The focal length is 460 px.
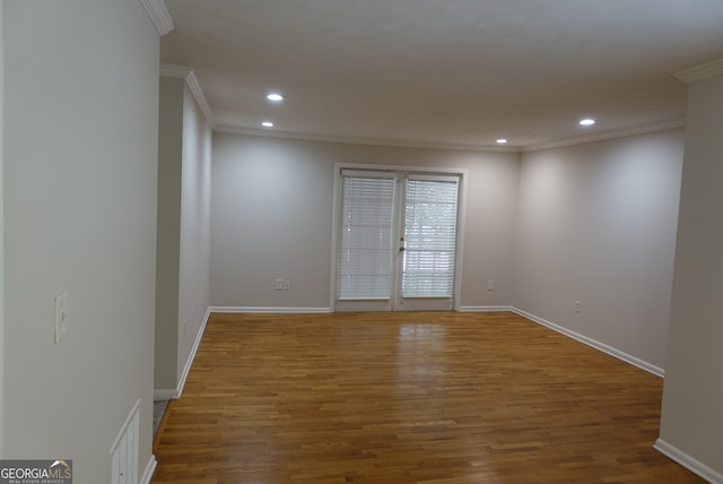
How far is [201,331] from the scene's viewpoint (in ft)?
16.6

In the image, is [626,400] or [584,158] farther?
[584,158]

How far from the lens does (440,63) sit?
287cm

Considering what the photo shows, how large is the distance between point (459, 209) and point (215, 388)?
4309 mm

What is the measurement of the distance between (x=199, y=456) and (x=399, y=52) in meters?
2.62

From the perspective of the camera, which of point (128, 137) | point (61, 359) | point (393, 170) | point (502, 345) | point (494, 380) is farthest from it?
point (393, 170)

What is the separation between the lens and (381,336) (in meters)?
5.32

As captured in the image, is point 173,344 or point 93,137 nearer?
point 93,137

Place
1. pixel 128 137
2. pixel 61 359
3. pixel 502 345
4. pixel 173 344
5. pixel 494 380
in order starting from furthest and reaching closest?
pixel 502 345
pixel 494 380
pixel 173 344
pixel 128 137
pixel 61 359

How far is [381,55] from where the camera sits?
109 inches

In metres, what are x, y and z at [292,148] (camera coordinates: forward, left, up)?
(6.05, 0.92, 1.23)

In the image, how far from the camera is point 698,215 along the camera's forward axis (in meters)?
2.70

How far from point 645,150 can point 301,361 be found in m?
4.00

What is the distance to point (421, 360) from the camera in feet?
14.9

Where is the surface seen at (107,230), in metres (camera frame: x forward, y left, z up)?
(1.61, 0.89, 0.04)

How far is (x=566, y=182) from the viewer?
5.71 m

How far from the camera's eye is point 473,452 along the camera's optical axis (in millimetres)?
2812

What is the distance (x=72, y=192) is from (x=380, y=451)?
225 centimetres

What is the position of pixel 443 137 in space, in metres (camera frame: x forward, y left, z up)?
(5.82, -1.04, 1.33)

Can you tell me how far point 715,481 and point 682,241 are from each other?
137 centimetres

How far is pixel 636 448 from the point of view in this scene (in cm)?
295

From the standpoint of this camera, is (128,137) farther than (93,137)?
Yes

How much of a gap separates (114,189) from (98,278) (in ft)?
1.14
